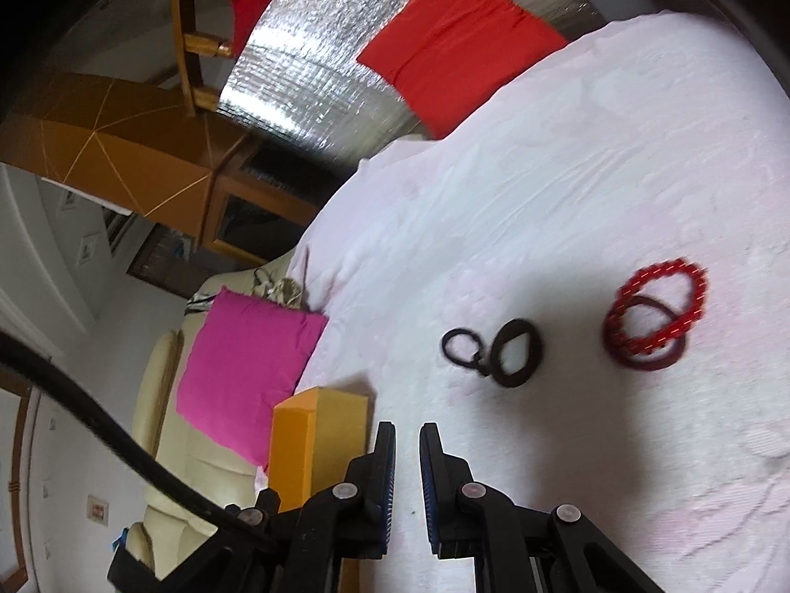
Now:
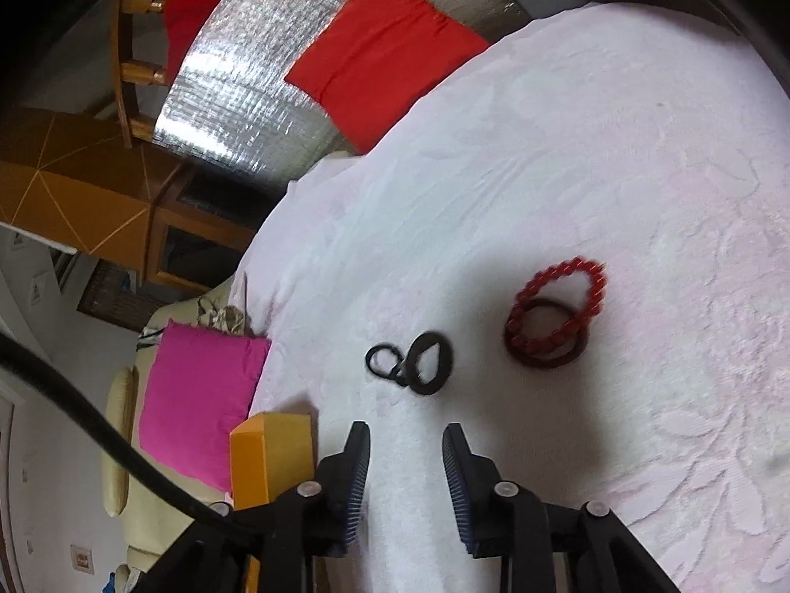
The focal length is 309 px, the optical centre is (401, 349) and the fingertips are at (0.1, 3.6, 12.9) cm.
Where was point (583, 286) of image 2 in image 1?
[685, 288]
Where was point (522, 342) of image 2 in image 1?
[622, 339]
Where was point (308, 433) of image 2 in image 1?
[363, 415]
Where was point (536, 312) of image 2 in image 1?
[638, 310]
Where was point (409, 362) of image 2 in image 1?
[493, 350]
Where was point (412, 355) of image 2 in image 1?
[498, 343]
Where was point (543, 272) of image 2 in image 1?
[645, 269]
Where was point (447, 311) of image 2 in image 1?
[538, 300]
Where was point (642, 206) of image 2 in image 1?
[737, 216]
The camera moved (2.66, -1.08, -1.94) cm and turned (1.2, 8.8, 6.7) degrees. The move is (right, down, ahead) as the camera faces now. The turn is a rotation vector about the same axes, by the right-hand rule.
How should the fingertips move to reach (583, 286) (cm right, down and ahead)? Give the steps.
Same point in image 1: (685, 288)
Lens distortion: too large to triangulate
Estimated depth ≈ 16.1 cm
Right of the camera ≈ 11.0 cm
Down from the camera ≈ -3.8 cm
Offset = (right, down, depth) − fingertips = (11.0, -3.8, 16.1) − (0.1, 3.6, 12.9) = (10.9, -7.4, 3.2) cm
Between the fingers? no
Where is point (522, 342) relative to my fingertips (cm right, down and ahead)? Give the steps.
Same point in image 1: (622, 339)
Lens distortion: too large to triangulate
Estimated depth ≈ 17.9 cm
Right of the camera ≈ 7.4 cm
Down from the camera ≈ -0.5 cm
Offset = (right, down, depth) − fingertips = (7.4, -0.5, 17.9) − (0.1, 3.6, 12.9) = (7.3, -4.1, 5.0) cm
Between the fingers? no
